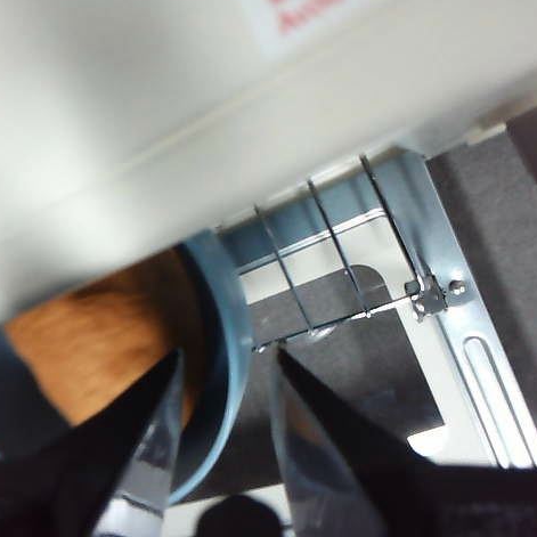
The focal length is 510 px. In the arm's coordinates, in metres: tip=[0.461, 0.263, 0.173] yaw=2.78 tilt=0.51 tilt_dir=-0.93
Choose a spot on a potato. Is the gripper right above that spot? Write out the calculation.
Potato: at (105, 344)
Where the gripper would land: (353, 286)
Gap right in the image: about -0.046 m
Gap up in the image: about -0.002 m
Image right, in the arm's axes = (cos(yaw), sin(yaw)) = (cos(2.78), sin(2.78)) = (-0.935, 0.354)
Image up, in the arm's axes = (-sin(yaw), cos(yaw)) = (-0.354, -0.935)
Move = gap right * image right + gap up * image up = -0.046 * (-0.935, 0.354) + (-0.002) * (-0.354, -0.935) = (0.044, -0.014) m
New position = tip + move = (0.461, 0.263) + (0.044, -0.014) = (0.505, 0.249) m
Distance to move = sqrt(0.044^2 + (-0.014)^2) = 0.046 m
Lined up (within 0.02 m)? 0.046 >= 0.02, so no
